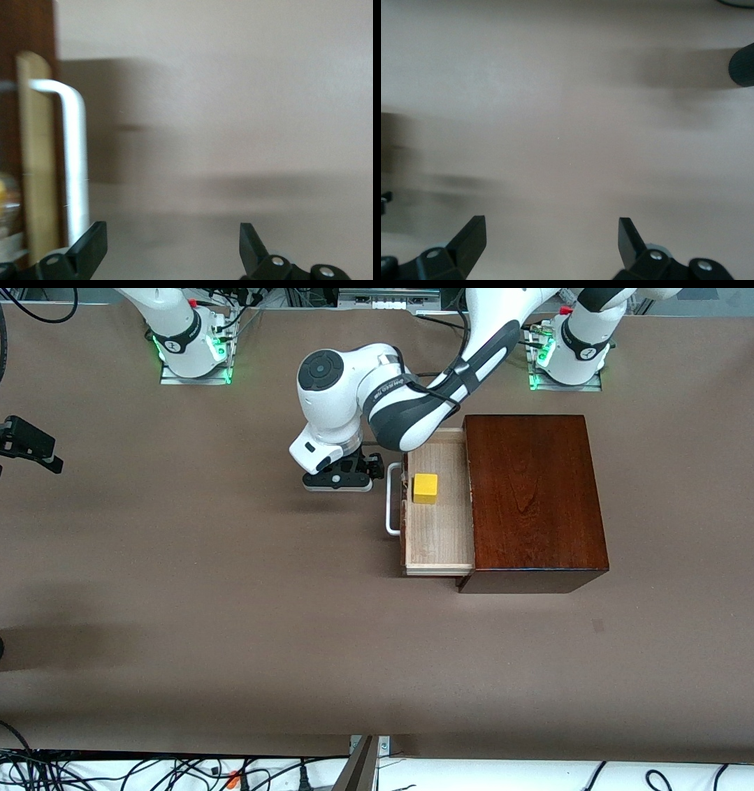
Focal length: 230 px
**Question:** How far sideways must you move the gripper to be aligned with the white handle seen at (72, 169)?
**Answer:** It's 78 mm to the left.

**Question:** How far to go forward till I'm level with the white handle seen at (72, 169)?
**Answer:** 11 mm ahead.

